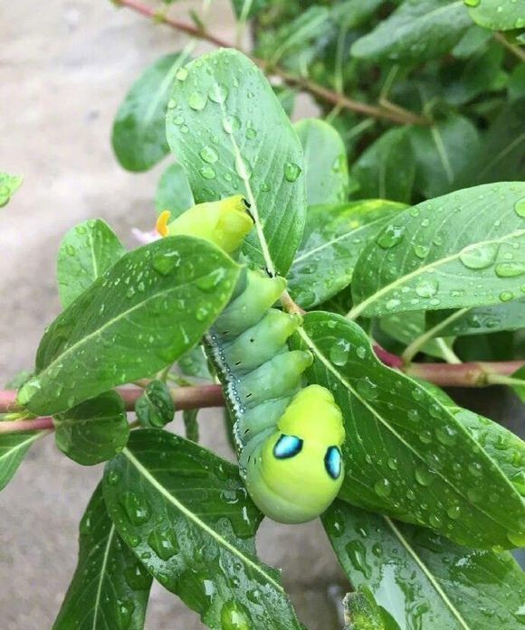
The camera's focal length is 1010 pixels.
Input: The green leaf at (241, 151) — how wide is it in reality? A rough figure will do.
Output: 2 centimeters
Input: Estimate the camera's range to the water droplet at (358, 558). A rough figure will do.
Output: 19 centimeters
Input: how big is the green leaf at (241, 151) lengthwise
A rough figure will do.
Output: 4 centimeters
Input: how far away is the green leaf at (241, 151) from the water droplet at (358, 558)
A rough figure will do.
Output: 8 centimeters
